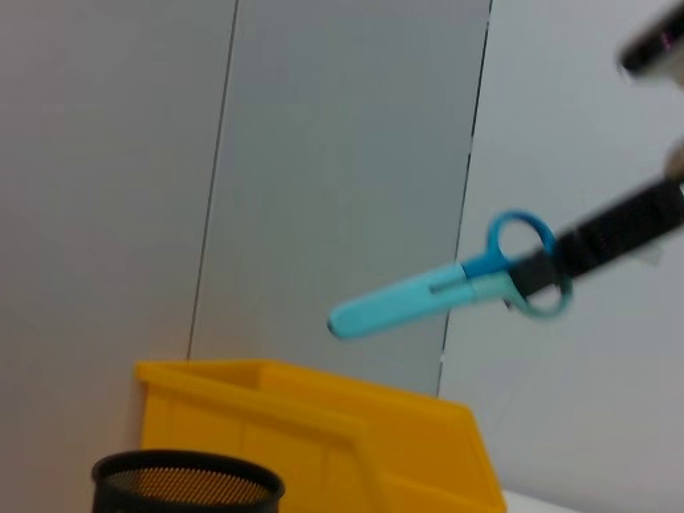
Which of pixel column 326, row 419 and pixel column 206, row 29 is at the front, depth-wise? Pixel column 326, row 419.
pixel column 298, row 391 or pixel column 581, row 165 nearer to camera Pixel column 298, row 391.
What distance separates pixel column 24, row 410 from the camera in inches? 18.3 inches.
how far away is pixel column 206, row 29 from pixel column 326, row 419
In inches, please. 11.1 inches.
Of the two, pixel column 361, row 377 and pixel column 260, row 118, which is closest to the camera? Pixel column 260, row 118.
